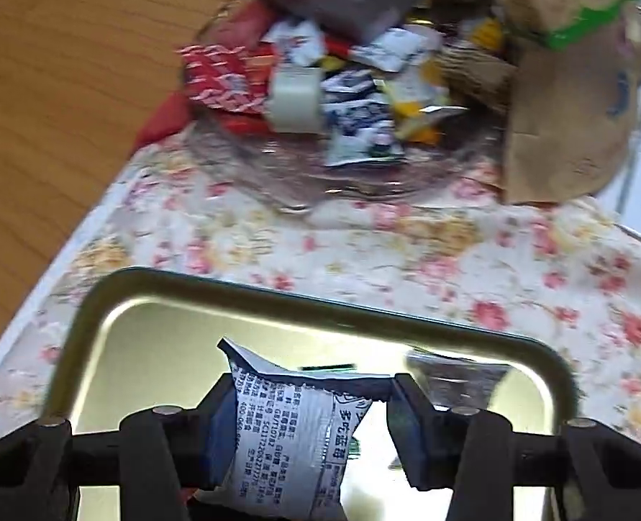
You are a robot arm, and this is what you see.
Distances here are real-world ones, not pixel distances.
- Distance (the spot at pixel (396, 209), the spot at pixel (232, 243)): 10.9 cm
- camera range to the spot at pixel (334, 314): 32.2 cm
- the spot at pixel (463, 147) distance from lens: 35.9 cm
